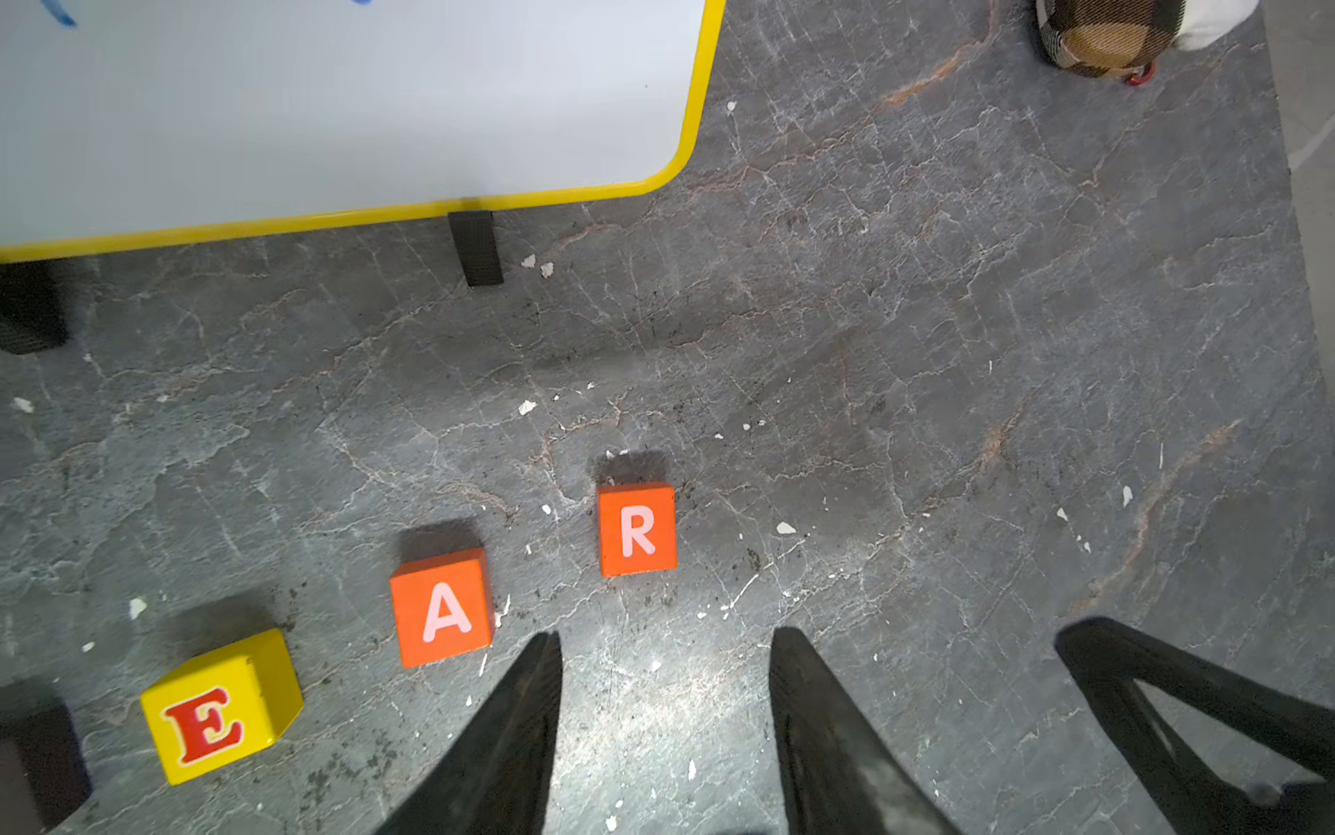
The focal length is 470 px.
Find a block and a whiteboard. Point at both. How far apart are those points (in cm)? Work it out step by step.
Block: at (224, 705), depth ≈ 14.3 cm
Whiteboard: at (188, 114), depth ≈ 11.5 cm
Gap in the image plane ≈ 15.5 cm
Depth gap = 14.3 − 11.5 = 2.8 cm
Straight-line distance = √(gap in the image plane² + depth gap²) = √(15.5² + 2.8²) = 15.8 cm
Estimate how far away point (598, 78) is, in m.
0.14
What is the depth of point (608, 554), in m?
0.18
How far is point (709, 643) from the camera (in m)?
0.20
